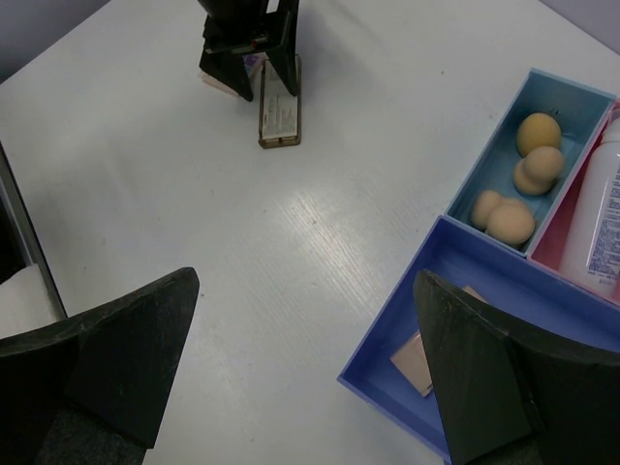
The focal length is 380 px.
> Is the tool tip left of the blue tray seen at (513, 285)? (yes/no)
Yes
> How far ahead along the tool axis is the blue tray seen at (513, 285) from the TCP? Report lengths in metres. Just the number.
0.113
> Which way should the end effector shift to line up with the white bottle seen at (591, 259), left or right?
right
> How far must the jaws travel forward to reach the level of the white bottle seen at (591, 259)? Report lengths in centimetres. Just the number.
10.1
